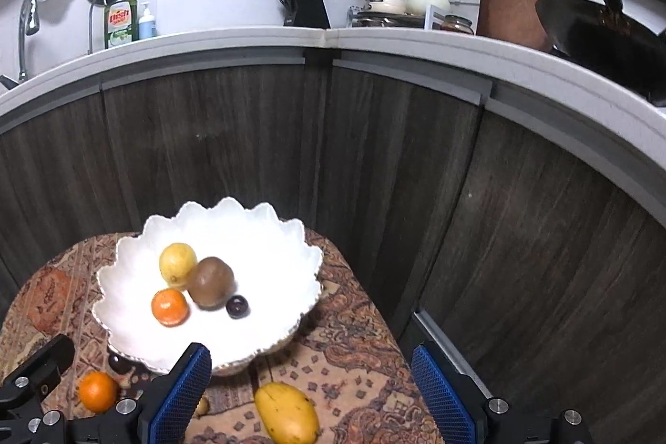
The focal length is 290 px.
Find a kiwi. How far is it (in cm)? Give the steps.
Pixel: (210, 281)
Opposite edges: (193, 269), (228, 297)
Size in the image = √((228 − 193)² + (297 − 269)²) = 45 px
Actual size ≈ 5.4 cm
Depth = focal length × actual size / size in the image = 290 × 5.4 / 45 = 34.8 cm
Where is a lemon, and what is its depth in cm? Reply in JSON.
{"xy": [178, 257], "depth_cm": 35.1}
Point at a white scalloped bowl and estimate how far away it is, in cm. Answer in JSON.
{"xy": [273, 263], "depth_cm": 40.0}
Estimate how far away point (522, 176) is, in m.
0.230
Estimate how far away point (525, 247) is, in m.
0.246
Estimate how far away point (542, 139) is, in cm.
19.4
